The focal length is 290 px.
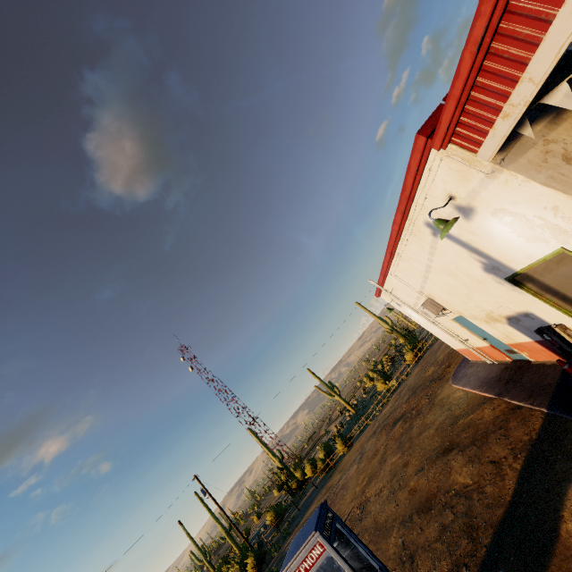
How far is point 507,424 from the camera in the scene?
23.9ft

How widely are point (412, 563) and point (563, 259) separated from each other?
24.6 feet

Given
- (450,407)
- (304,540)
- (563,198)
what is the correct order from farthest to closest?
(450,407), (304,540), (563,198)

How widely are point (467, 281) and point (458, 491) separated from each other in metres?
5.28

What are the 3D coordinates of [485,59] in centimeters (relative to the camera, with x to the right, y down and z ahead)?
(201, -229, 288)

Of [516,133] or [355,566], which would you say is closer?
[516,133]

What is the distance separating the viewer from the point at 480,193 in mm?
4359

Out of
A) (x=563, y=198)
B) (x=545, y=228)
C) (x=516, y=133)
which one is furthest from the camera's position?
(x=545, y=228)

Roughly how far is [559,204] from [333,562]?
5865 millimetres

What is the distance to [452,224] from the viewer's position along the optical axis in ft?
14.9

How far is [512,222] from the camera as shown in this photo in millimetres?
4418

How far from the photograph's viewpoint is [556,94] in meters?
3.03

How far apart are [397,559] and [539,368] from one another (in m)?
6.30

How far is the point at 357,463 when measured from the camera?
18234mm

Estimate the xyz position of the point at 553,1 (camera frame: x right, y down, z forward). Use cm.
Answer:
(211, -224, 225)

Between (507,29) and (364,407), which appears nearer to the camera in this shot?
(507,29)

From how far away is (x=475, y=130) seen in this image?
11.8 feet

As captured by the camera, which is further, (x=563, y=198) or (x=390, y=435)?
(x=390, y=435)

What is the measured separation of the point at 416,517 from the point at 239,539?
3757 inches

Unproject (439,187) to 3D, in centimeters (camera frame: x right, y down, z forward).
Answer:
(260, -168, 486)

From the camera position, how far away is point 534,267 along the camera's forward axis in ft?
16.5

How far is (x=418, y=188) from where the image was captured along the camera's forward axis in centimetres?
524

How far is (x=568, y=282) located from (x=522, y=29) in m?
4.10
